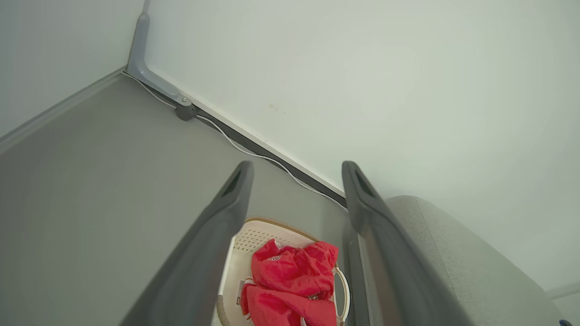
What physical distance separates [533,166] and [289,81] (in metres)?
0.85

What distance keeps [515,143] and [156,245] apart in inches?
39.89

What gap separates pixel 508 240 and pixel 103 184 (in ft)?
5.08

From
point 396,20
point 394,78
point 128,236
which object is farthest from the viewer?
point 394,78

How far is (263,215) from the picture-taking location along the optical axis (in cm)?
63.6

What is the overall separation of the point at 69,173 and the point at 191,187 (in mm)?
239

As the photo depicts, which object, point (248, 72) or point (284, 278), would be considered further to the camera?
point (248, 72)

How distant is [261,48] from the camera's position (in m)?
0.55

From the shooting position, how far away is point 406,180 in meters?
0.80

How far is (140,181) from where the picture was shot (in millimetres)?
490

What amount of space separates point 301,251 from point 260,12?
553mm

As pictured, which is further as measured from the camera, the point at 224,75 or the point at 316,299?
the point at 224,75

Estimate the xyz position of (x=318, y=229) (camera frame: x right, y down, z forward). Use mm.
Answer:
(96, 242, 732)

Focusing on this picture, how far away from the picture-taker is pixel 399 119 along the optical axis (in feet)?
2.12

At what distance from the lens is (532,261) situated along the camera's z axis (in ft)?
3.38

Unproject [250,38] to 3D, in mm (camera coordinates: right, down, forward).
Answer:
(-96, -293, 540)

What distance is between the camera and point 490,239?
38.90 inches

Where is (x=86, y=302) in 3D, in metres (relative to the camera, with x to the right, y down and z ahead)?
(-0.325, 0.234, 0.332)

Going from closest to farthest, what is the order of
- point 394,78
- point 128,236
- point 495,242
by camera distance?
point 128,236 < point 394,78 < point 495,242

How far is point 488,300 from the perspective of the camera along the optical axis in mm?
440

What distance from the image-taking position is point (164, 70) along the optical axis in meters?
0.61

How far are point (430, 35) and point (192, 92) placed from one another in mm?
637
